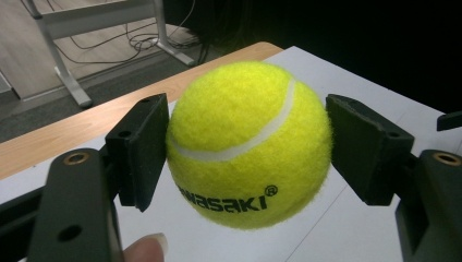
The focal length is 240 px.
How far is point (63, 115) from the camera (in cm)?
138.6
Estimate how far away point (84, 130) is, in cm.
39.5
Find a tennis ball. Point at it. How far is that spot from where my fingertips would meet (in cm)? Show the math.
Where the fingertips would meet: pixel (241, 120), depth ≈ 10.8 cm
Tennis ball: pixel (248, 134), depth ≈ 6.5 cm
Ahead = object depth − fingertip depth = 6.5 − 10.8 = -4.3 cm
Right of the fingertips ≈ 0.0 cm
Down from the fingertips ≈ 0.6 cm
Total distance = √(ahead² + right² + down²) = √((-4.3)² + 0.0² + 0.6²) = 4.3 cm
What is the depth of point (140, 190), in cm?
7.8
